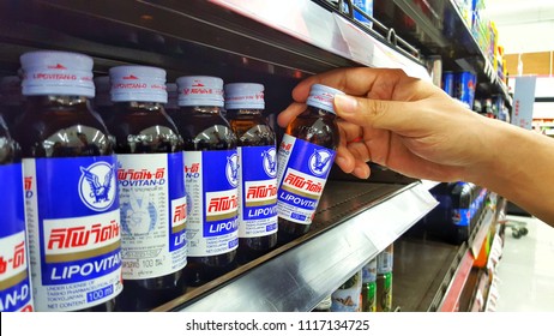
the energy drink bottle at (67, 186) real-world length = 119 millimetres
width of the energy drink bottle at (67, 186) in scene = 41 millimetres
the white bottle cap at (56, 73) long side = 32 millimetres
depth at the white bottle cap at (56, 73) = 258 millimetres
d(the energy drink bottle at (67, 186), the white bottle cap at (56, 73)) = 53 millimetres
